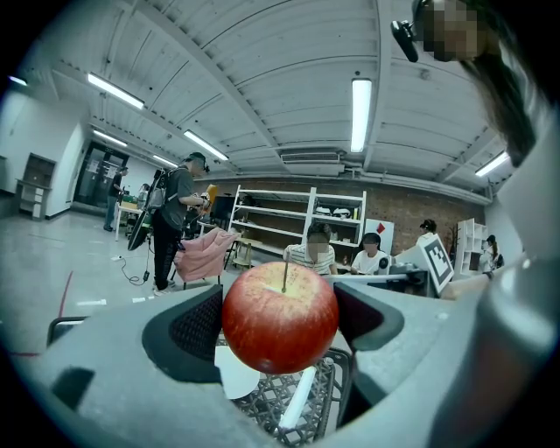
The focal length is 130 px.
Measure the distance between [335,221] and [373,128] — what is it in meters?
1.783

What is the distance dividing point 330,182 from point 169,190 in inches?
128.46

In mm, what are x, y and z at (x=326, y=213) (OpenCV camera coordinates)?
(938, -150, 2571)

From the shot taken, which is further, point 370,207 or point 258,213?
point 258,213

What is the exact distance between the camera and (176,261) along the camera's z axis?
1.295m

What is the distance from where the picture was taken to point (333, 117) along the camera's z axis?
174.8 cm

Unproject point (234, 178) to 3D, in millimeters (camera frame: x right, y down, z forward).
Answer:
(-1687, -1522, 4560)

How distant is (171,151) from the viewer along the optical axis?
359.4 centimetres

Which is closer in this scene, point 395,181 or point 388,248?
point 388,248

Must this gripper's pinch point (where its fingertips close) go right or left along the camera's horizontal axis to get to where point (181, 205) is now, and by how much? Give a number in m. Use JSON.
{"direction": "left", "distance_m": 0.991}

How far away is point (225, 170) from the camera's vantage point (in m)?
4.804

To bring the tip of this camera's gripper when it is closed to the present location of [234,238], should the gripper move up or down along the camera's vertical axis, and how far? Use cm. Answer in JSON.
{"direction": "down", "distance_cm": 18.4}

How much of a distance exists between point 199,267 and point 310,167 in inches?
114.54

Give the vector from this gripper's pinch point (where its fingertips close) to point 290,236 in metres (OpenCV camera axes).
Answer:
(0.259, 0.352, 3.158)

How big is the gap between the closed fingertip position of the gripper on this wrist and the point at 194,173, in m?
1.686

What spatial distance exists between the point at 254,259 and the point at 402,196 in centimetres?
405.5

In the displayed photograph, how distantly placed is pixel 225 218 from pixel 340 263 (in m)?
3.425

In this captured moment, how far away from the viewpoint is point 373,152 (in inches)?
89.06

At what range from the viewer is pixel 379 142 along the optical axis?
6.303 feet

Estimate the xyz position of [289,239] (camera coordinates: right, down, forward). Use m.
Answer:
(0.224, 0.473, 3.274)

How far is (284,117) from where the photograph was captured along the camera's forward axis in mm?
1984

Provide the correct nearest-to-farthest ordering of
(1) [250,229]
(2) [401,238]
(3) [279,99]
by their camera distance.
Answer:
(3) [279,99] → (2) [401,238] → (1) [250,229]

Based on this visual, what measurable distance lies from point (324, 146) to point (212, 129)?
8.384 ft

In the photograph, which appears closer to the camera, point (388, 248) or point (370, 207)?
point (388, 248)

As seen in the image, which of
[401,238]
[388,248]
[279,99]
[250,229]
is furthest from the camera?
[250,229]

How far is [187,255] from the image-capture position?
47.38 inches

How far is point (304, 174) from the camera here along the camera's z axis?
11.046 ft
